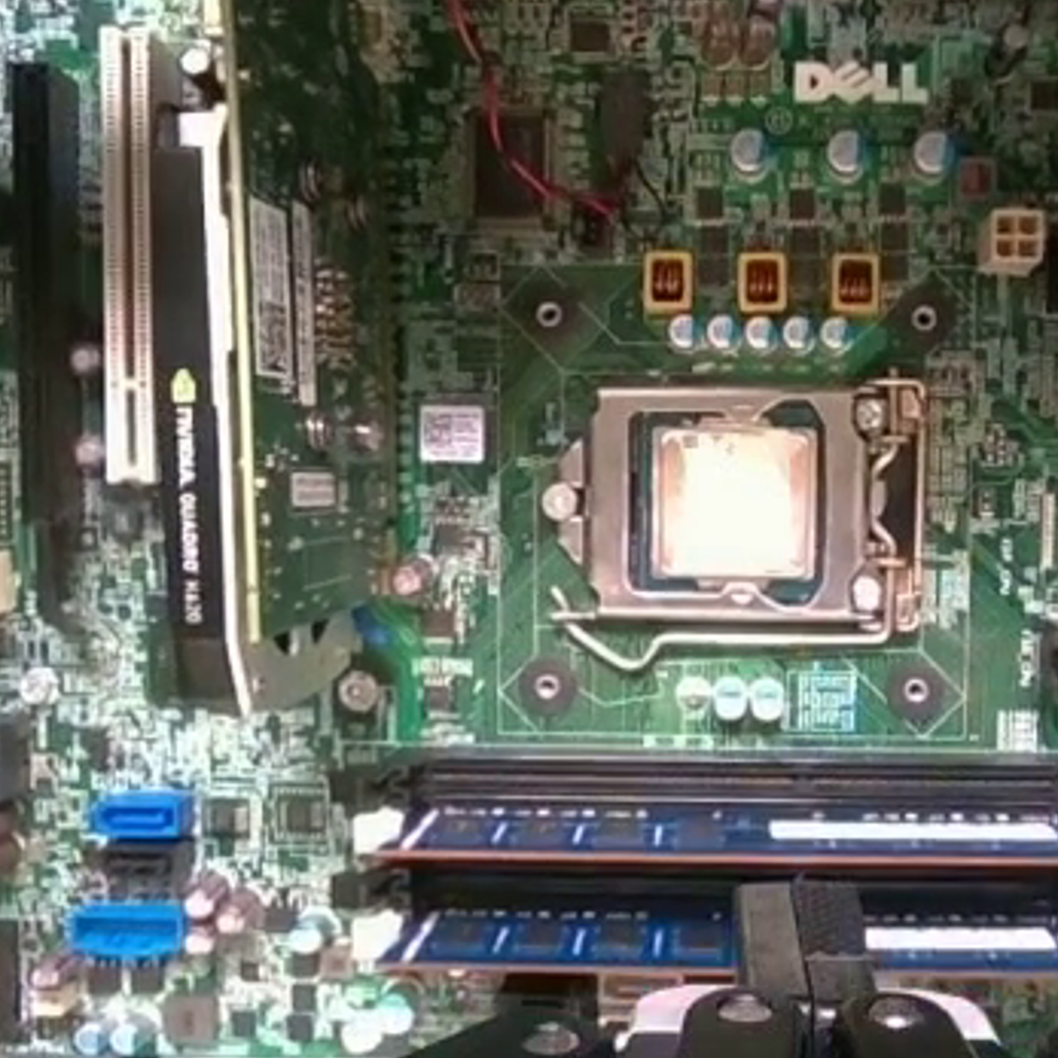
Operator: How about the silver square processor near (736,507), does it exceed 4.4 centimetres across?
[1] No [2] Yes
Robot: 1
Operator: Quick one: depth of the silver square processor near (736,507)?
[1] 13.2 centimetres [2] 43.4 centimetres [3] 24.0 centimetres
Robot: 3
